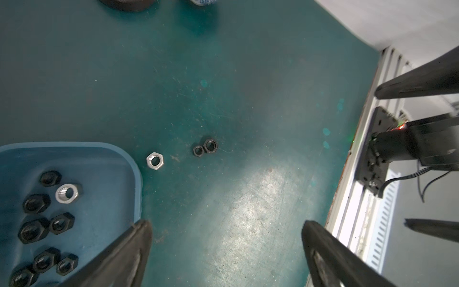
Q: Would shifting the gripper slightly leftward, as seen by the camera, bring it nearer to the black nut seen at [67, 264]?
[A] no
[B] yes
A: B
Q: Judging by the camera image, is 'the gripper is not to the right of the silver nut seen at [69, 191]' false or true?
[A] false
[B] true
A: A
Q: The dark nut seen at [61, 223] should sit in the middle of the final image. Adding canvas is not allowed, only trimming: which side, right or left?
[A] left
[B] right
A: B
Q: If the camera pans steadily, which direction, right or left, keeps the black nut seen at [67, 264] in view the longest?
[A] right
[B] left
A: B
